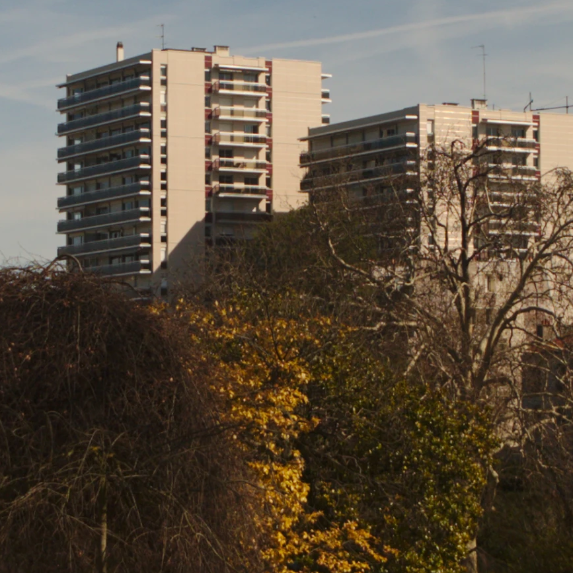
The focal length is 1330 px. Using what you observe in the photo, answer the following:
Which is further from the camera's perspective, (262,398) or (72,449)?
(262,398)

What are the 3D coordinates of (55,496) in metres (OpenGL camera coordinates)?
(-2.66, -2.42, -15.28)

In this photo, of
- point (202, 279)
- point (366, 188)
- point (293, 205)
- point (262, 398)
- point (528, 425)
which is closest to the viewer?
point (262, 398)

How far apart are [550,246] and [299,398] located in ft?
23.1

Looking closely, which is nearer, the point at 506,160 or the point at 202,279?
the point at 506,160

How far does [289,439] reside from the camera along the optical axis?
20077 millimetres

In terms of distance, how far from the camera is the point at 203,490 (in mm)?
16038

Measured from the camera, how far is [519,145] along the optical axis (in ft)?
88.1

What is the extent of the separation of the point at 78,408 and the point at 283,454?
4.67 m

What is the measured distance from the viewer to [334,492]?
20389 mm

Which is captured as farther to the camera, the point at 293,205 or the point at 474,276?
the point at 293,205

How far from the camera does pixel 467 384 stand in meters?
25.2

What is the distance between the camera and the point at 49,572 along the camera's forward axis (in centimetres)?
1584

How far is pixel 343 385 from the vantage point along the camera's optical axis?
69.3 ft

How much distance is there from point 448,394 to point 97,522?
33.9 feet

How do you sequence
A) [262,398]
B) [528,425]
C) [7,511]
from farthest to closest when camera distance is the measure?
[528,425] > [262,398] > [7,511]

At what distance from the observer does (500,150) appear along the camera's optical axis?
25.4m

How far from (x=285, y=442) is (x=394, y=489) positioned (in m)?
2.09

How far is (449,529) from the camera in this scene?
2088cm

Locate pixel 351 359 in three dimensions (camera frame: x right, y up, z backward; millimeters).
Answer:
(1057, -1201, -21840)

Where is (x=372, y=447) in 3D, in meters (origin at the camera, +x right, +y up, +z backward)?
(1.33, -2.51, -20.82)

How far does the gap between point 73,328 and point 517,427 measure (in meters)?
11.7

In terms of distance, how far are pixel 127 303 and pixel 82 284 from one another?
60 cm
